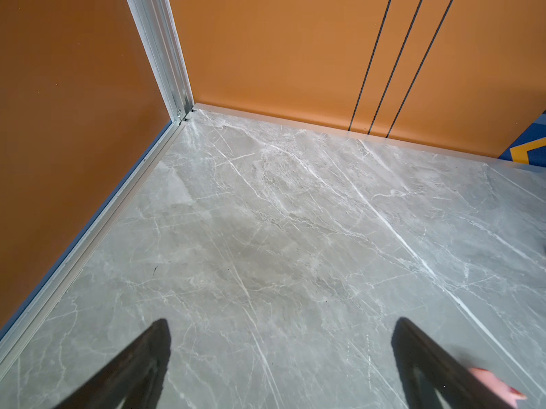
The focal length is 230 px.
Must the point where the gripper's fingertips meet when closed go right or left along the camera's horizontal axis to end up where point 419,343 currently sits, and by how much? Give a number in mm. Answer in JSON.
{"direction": "right", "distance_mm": 47}

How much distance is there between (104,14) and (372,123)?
42.7 cm

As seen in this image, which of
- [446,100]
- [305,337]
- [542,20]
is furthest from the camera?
[446,100]

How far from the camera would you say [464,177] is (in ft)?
1.146

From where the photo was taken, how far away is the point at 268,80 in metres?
0.410

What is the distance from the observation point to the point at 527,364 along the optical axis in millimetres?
208

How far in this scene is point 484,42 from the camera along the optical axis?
296 mm

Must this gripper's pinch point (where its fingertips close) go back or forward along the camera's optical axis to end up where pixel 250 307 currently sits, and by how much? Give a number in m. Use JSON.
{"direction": "forward", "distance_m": 0.148}

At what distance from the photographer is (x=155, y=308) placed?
242 mm

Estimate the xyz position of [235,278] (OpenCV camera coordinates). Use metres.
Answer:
(-0.041, 0.077, 0.259)

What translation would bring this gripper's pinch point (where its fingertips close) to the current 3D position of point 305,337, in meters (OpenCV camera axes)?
(0.029, 0.073, 0.132)

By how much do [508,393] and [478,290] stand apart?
9.7cm

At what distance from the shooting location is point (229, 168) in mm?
352

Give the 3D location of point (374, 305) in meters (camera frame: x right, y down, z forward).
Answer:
(0.109, 0.101, 0.243)

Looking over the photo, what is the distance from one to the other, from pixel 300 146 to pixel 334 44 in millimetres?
151

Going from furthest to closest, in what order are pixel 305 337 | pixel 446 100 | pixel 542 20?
pixel 446 100, pixel 542 20, pixel 305 337

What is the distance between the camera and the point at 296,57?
0.370m

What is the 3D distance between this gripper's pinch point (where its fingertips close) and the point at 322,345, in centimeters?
15.7

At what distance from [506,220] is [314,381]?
0.326 m

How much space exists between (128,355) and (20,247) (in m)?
0.268

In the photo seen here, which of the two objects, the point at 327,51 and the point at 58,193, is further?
the point at 327,51

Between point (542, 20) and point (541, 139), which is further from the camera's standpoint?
point (541, 139)

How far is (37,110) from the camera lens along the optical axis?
24.0 cm

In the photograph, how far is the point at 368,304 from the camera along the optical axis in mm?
244

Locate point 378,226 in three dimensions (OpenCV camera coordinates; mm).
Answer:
(140, 27, 298)

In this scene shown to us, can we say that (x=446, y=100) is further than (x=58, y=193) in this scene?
Yes

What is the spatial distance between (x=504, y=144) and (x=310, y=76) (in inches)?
14.22
